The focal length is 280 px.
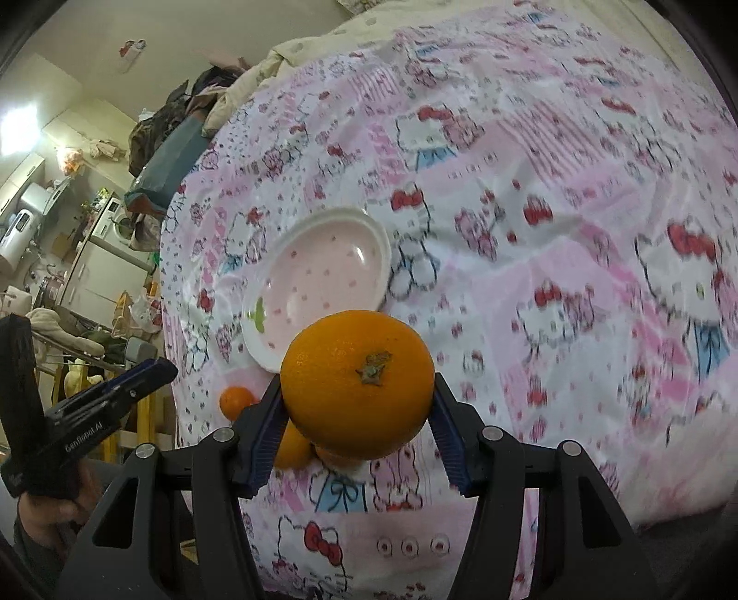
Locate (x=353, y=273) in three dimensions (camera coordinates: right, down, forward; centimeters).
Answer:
(-0.4, -3.6, 30.3)

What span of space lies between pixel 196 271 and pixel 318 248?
255 mm

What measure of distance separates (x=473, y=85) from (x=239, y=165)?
1.477 ft

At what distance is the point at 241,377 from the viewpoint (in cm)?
32.0

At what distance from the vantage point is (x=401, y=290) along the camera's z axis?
25.5 cm

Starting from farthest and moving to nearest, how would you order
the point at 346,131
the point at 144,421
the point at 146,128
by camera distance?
1. the point at 144,421
2. the point at 146,128
3. the point at 346,131

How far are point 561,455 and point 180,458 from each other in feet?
0.355

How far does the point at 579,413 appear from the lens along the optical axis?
0.451ft

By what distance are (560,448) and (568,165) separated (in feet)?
0.871

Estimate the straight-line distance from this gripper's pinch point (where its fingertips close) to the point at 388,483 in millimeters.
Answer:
121

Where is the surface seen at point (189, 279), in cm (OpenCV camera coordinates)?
(-30.2, -5.1, 44.9)

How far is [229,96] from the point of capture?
0.684 meters

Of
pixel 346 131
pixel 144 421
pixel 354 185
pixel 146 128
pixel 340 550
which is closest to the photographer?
pixel 340 550

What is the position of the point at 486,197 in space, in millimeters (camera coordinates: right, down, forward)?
(122, -103, 234)

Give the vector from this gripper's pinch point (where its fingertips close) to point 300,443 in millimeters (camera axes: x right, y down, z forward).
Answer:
(-51, 81, 94)

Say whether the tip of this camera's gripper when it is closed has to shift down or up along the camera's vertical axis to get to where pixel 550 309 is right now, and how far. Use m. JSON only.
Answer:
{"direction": "up", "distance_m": 0.035}

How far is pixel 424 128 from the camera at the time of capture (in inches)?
12.50

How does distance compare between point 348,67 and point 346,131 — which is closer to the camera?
point 346,131

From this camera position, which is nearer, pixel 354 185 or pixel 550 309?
pixel 550 309

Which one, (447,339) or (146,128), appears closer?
(447,339)

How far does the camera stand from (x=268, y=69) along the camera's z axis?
693 millimetres

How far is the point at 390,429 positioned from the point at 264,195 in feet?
1.512

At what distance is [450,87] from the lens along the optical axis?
31.5cm

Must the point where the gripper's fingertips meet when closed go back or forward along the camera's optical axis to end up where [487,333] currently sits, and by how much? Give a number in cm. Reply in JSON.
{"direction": "forward", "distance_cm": 7.0}

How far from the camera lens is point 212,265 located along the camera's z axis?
429 mm

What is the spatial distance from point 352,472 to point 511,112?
0.395 metres

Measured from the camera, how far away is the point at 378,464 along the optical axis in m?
0.205
